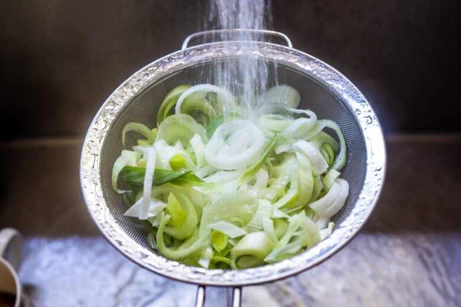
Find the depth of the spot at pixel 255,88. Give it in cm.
45.8 centimetres

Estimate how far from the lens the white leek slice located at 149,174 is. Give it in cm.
39.3 centimetres

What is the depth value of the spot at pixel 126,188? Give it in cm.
42.2 centimetres

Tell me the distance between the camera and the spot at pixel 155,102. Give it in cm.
45.5 centimetres

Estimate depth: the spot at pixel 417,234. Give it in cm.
56.3 centimetres

